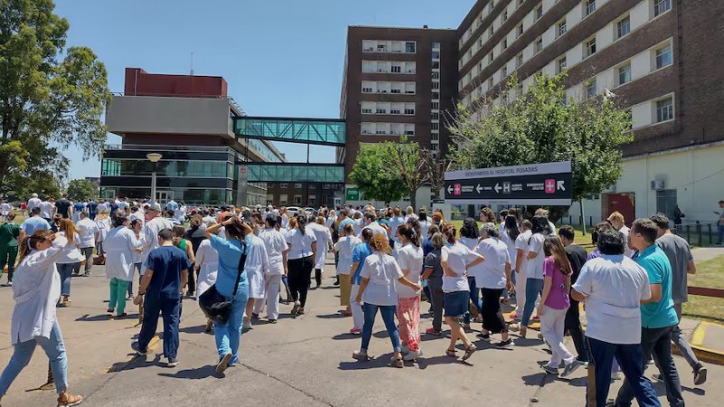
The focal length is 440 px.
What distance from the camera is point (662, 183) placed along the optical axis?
80.1ft

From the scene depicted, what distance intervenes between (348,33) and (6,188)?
134 feet

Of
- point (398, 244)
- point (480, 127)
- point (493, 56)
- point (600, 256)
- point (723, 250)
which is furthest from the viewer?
point (493, 56)

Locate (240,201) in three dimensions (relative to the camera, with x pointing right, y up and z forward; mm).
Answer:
(-15850, 295, 57094)

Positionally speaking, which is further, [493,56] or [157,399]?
[493,56]

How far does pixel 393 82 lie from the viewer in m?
57.2

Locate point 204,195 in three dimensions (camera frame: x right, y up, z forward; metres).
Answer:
(-19.65, 0.96, 54.88)

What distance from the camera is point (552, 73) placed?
122ft

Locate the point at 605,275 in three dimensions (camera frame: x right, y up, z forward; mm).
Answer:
(2121, -626, 3812)

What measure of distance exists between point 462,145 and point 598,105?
6984 millimetres

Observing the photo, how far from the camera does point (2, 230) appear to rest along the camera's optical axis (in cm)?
1102

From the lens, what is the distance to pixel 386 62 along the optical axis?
5734 cm

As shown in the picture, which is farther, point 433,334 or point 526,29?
point 526,29

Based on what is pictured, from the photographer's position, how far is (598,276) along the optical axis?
151 inches

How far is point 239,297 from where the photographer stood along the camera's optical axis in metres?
5.44

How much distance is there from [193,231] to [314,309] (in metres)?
3.21

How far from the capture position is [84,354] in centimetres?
589

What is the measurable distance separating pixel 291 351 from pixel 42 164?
116 ft

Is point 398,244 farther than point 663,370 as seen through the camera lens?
Yes

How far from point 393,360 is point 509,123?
13090 mm

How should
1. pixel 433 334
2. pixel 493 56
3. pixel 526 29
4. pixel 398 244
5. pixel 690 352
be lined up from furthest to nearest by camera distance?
pixel 493 56
pixel 526 29
pixel 398 244
pixel 433 334
pixel 690 352

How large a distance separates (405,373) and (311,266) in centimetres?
391

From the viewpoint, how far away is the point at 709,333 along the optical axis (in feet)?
22.0
